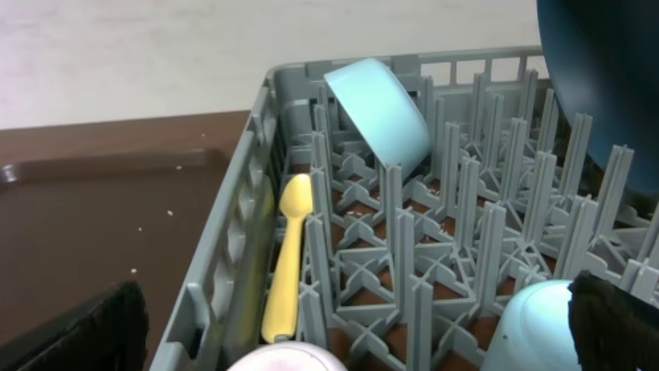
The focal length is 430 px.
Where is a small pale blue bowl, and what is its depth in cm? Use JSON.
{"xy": [372, 96], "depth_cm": 34.8}
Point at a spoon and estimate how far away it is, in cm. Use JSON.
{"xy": [295, 202], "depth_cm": 36.7}
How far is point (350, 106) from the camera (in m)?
0.342
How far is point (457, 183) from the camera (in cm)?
38.3
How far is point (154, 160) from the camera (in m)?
0.498
